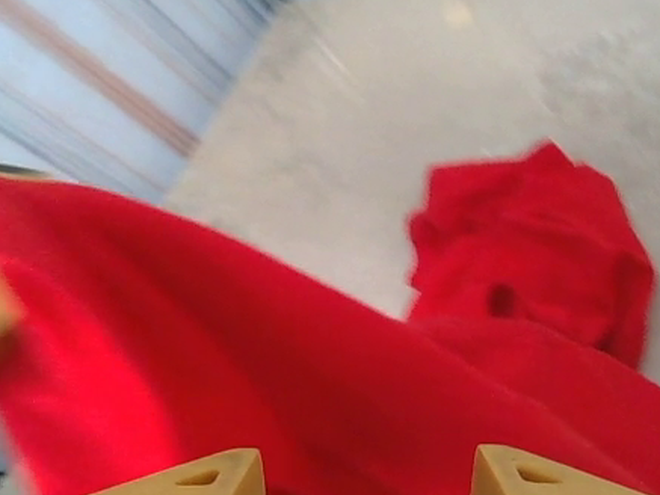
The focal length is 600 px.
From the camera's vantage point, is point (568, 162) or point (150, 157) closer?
point (568, 162)

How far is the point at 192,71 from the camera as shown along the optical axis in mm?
825

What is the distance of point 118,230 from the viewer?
0.137 m

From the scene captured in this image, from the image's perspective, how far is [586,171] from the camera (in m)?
0.382

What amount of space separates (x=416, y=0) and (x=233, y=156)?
26.9 centimetres

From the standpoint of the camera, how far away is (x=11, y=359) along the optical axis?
0.149 m

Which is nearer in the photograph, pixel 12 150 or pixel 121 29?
pixel 12 150

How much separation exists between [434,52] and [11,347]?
0.512 meters

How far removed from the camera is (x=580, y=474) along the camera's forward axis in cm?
7.8

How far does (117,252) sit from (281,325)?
0.040 meters

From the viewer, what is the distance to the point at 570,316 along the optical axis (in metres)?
0.317

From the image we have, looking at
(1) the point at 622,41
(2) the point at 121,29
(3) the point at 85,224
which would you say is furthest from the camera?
(2) the point at 121,29

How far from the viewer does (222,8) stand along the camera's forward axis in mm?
836

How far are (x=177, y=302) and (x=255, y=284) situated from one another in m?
0.018

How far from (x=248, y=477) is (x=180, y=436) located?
0.045m

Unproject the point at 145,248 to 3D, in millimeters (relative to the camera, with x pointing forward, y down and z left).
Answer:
(137, 0, 42)

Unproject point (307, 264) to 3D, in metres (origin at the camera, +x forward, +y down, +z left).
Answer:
(0.537, 0.016, 0.020)

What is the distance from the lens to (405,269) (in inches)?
18.23

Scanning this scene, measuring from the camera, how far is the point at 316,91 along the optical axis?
666mm

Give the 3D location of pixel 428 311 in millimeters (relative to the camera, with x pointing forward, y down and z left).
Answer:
(385, 42, -64)

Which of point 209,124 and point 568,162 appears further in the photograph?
point 209,124

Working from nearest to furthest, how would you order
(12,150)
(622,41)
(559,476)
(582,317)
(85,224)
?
(559,476)
(85,224)
(582,317)
(622,41)
(12,150)

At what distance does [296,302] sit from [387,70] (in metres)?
0.505
